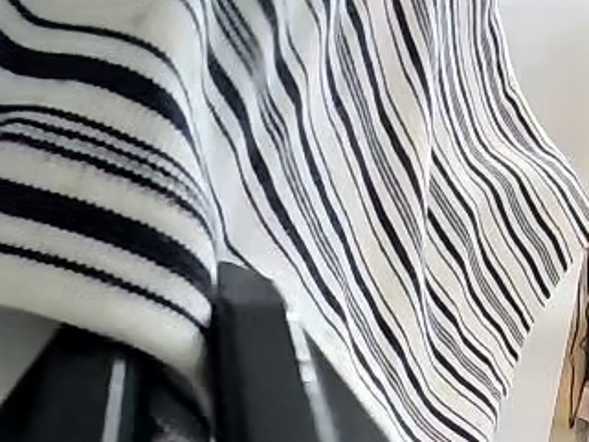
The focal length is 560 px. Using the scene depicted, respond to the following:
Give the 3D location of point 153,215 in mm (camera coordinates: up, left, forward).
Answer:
(1, 18, 69)

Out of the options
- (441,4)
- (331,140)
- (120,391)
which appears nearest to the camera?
(120,391)

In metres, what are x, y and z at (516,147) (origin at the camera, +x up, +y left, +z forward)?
(0.034, -0.103, 0.293)

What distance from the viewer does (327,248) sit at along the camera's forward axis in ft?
0.519

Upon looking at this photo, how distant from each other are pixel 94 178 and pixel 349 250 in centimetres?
11.0

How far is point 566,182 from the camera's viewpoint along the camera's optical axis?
32.5cm

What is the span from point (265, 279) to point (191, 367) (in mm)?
18

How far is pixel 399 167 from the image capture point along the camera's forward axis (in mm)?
191

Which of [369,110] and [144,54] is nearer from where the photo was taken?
[144,54]

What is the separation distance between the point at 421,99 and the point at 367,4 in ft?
0.139

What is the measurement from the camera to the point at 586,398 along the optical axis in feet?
2.775

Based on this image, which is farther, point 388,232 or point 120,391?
point 388,232

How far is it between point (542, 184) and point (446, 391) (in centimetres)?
12.6

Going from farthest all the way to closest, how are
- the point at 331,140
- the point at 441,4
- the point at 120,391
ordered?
the point at 441,4 → the point at 331,140 → the point at 120,391

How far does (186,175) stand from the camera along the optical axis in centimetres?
7.3

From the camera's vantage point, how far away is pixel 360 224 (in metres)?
0.173

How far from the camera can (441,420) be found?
23.3 centimetres

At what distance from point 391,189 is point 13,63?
0.137 m

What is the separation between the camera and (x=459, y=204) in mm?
249

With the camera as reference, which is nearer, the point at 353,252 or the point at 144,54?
the point at 144,54

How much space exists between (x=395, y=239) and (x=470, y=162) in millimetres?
85

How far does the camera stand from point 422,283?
0.214 meters

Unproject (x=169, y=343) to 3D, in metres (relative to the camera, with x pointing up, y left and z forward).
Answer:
(-0.015, 0.015, 0.066)
